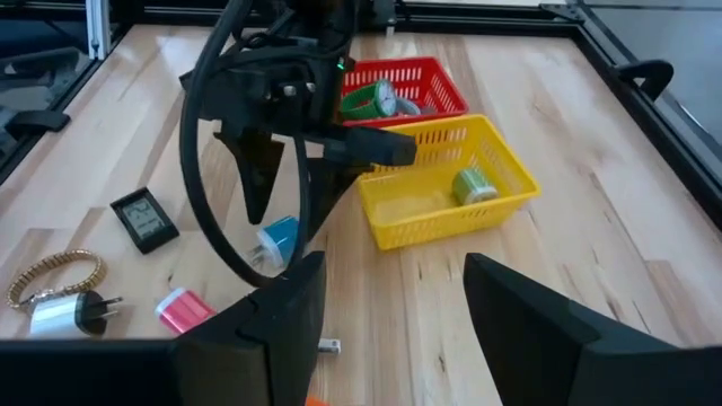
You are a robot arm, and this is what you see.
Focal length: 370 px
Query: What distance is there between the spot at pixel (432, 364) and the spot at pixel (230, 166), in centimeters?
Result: 28.0 cm
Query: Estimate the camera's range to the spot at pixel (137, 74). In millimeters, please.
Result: 497 mm
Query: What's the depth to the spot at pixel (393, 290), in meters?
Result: 0.310 m
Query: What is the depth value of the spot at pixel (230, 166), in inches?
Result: 15.5 in
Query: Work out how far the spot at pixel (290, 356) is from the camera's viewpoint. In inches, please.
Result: 2.8 in
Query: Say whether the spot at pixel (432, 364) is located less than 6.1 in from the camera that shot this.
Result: no
